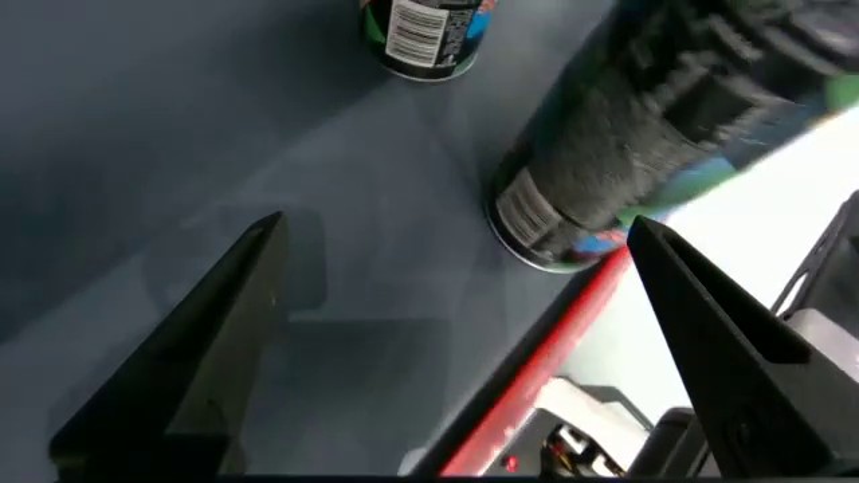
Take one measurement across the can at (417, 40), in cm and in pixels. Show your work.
Real size ~ 5.7 cm
Opposite edges: (364, 40), (481, 40)
Apparent size = 481 - 364 = 117 px
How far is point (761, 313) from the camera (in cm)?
9.0
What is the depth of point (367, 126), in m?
0.21
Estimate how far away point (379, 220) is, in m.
0.20
